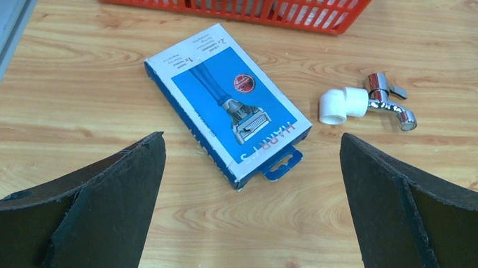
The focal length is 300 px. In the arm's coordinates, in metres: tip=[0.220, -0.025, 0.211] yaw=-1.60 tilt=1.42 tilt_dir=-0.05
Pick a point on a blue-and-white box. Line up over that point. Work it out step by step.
Blue-and-white box: at (246, 122)
Where the gripper would land: (228, 214)
Error right in the picture ≈ 0.014 m
Error up in the picture ≈ 0.096 m
Picture right, in the arm's axes = (cos(yaw), sin(yaw)) = (cos(-1.60), sin(-1.60)) = (-0.029, -1.000)
Picture up, in the arm's axes = (-sin(yaw), cos(yaw)) = (1.000, -0.029)
Move = error right · picture right + error up · picture up = 0.014 · (-0.029, -1.000) + 0.096 · (1.000, -0.029) = (0.096, -0.017) m
New position = tip + move = (0.220, -0.025) + (0.096, -0.017) = (0.316, -0.042) m
Length of the move = √(0.096² + (-0.017)²) = 0.097 m
Lined up before moving (within 0.02 m)? 0.097 ≥ 0.02, so no
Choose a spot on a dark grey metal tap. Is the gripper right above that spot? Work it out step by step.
Dark grey metal tap: at (380, 89)
Where the gripper would land: (228, 214)
Error right in the picture ≈ 0.193 m
Error up in the picture ≈ 0.160 m
Picture right, in the arm's axes = (cos(yaw), sin(yaw)) = (cos(-1.60), sin(-1.60)) = (-0.029, -1.000)
Picture up, in the arm's axes = (-sin(yaw), cos(yaw)) = (1.000, -0.029)
Move = error right · picture right + error up · picture up = 0.193 · (-0.029, -1.000) + 0.160 · (1.000, -0.029) = (0.154, -0.198) m
New position = tip + move = (0.220, -0.025) + (0.154, -0.198) = (0.374, -0.223) m
Length of the move = √(0.154² + (-0.198)²) = 0.251 m
Lined up (within 0.02 m)? 0.251 ≥ 0.02, so no
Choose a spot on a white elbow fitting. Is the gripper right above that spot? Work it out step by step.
White elbow fitting: at (343, 103)
Where the gripper would land: (228, 214)
Error right in the picture ≈ 0.134 m
Error up in the picture ≈ 0.131 m
Picture right, in the arm's axes = (cos(yaw), sin(yaw)) = (cos(-1.60), sin(-1.60)) = (-0.029, -1.000)
Picture up, in the arm's axes = (-sin(yaw), cos(yaw)) = (1.000, -0.029)
Move = error right · picture right + error up · picture up = 0.134 · (-0.029, -1.000) + 0.131 · (1.000, -0.029) = (0.127, -0.138) m
New position = tip + move = (0.220, -0.025) + (0.127, -0.138) = (0.347, -0.163) m
Length of the move = √(0.127² + (-0.138)²) = 0.188 m
Lined up (within 0.02 m)? 0.188 ≥ 0.02, so no
